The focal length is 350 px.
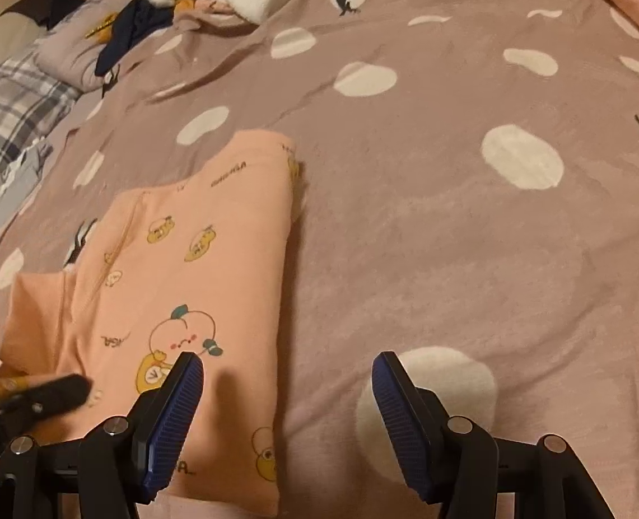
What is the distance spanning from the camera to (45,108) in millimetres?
617

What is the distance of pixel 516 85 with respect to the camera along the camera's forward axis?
26.7cm

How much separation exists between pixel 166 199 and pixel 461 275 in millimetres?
219

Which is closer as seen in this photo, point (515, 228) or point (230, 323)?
point (230, 323)

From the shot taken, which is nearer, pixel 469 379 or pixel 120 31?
pixel 469 379

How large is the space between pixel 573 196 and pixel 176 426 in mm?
256

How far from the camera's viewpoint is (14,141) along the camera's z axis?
1.751 ft

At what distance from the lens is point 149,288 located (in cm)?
18.8

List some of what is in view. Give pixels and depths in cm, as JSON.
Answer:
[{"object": "spotted bedspread", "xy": [460, 221], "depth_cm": 19.4}]

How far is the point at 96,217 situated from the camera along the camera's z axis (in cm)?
32.1

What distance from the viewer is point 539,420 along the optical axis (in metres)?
0.12

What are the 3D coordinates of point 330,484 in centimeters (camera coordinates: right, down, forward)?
(0.7, 10.2, 13.4)

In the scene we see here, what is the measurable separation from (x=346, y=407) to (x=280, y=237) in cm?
9.7

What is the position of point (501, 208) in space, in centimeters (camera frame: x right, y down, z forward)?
(11.5, -3.3, 19.6)

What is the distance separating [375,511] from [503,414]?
2.84 inches

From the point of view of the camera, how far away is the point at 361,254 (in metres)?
0.20

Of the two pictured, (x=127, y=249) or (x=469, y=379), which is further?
(x=127, y=249)

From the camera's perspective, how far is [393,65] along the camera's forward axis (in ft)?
1.08
